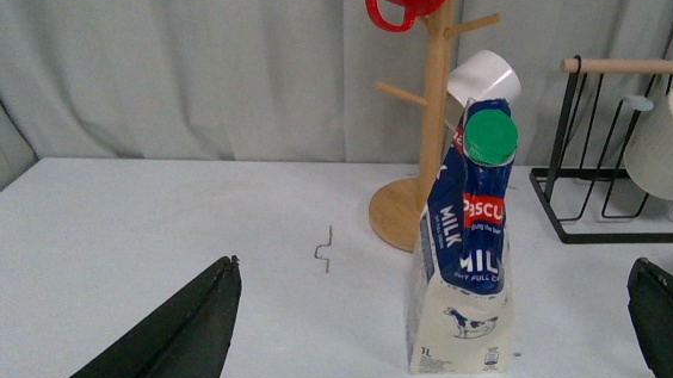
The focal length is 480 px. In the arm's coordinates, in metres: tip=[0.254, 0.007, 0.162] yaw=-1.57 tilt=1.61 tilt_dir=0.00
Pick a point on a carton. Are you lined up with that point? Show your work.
Carton: at (468, 249)
Where the gripper would land if lowered vertically: below the picture
Error right in the picture ≈ 0.047 m
Error up in the picture ≈ 0.142 m
Picture right, in the arm's axes = (cos(yaw), sin(yaw)) = (cos(-1.57), sin(-1.57)) = (0.001, -1.000)
Picture up, in the arm's axes = (-sin(yaw), cos(yaw)) = (1.000, 0.001)
Move = error right * picture right + error up * picture up = 0.047 * (0.001, -1.000) + 0.142 * (1.000, 0.001) = (0.142, -0.047) m
Target = tip + move = (0.254, 0.007) + (0.142, -0.047) = (0.396, -0.040) m
Distance to move = sqrt(0.142^2 + (-0.047)^2) = 0.150 m
Lined up (within 0.02 m)? 0.150 >= 0.02, so no
